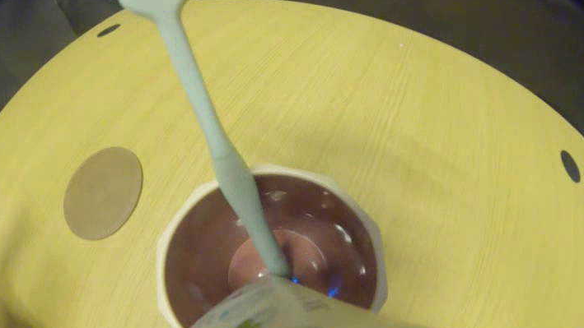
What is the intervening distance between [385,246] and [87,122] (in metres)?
0.349

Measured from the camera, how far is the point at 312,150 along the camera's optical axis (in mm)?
218

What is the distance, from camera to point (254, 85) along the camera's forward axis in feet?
0.846

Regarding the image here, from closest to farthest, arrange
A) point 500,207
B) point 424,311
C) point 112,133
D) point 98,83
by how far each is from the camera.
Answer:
point 424,311, point 500,207, point 112,133, point 98,83

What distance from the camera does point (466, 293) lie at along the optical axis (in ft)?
0.500

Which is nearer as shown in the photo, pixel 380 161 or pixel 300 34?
pixel 380 161

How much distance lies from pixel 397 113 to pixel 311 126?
0.282 feet

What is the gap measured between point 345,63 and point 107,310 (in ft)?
1.183

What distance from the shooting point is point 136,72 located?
286 mm

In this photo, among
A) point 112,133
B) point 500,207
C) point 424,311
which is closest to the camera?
point 424,311

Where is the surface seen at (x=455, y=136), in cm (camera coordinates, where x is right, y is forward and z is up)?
(16.0, 22.8, 4.0)

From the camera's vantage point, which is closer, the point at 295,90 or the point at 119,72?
the point at 295,90

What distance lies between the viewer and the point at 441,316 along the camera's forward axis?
144mm

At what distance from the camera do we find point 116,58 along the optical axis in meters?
0.315

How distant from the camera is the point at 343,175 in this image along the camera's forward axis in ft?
0.673

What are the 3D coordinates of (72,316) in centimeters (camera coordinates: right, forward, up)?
(-20.5, 13.7, -13.9)

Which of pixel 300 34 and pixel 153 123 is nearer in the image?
pixel 153 123

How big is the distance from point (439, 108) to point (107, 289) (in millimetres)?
369

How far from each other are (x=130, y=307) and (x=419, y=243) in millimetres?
234

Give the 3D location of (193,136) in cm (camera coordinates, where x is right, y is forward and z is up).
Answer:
(-8.7, 22.7, 3.1)

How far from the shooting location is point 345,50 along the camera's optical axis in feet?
0.962

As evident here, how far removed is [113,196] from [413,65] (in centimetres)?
36.2

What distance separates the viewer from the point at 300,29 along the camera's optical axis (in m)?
0.320
